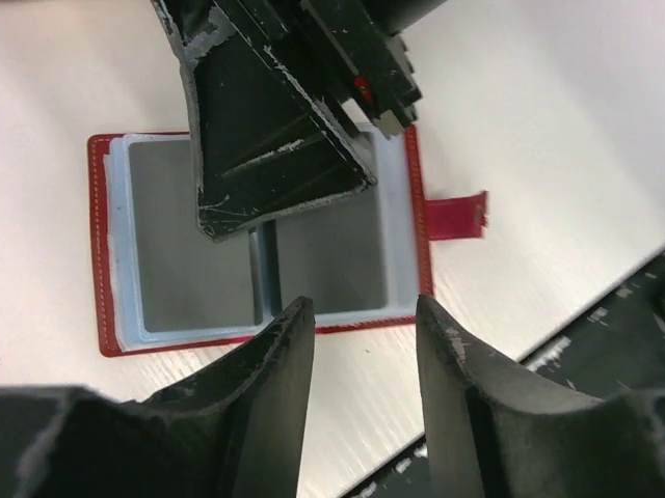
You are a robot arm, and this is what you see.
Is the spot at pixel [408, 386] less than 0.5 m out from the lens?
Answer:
yes
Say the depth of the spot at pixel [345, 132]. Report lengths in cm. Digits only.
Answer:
13.9
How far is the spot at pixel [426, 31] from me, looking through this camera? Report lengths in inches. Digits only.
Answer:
9.3
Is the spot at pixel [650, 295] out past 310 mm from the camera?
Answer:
no
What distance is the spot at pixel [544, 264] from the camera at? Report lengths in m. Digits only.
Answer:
0.231
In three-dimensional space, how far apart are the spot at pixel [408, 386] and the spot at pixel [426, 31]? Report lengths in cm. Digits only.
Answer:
18.7
